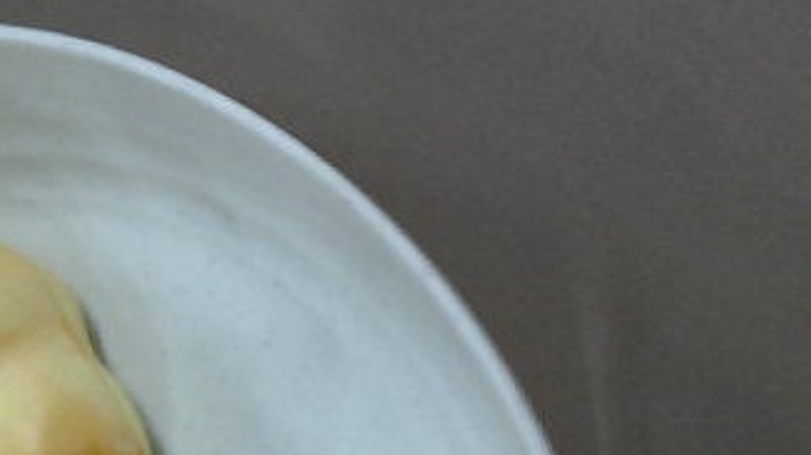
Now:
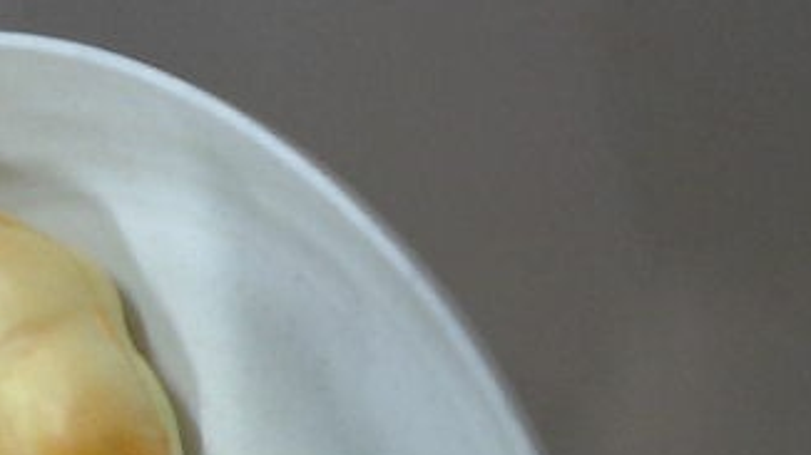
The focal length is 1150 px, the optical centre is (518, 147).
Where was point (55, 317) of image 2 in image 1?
moved
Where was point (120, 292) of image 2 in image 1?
moved
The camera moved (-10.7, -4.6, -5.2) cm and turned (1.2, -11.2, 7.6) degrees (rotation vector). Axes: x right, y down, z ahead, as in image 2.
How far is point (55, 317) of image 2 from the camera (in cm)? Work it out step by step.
Match in image 1: it moved, so can't triangulate
Depth by eye: about 17.1 cm
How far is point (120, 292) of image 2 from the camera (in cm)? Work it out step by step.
Match in image 1: it moved, so can't triangulate
Depth by eye: about 17.8 cm
